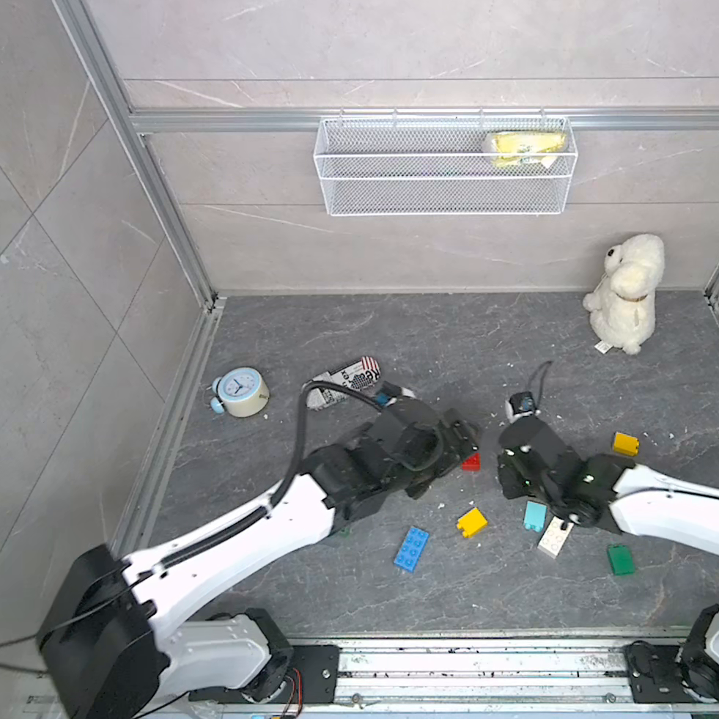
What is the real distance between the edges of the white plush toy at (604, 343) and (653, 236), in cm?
23.1
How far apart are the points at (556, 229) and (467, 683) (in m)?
0.84
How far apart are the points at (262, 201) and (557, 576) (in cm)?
88.2
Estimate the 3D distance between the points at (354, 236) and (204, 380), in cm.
43.0
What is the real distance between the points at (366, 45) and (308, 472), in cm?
67.8
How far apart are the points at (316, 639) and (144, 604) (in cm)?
44.6
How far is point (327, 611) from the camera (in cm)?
80.8
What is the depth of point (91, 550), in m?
0.43
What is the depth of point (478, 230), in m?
1.14
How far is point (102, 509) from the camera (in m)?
0.90
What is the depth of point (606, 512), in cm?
59.0
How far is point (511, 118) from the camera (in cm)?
91.0
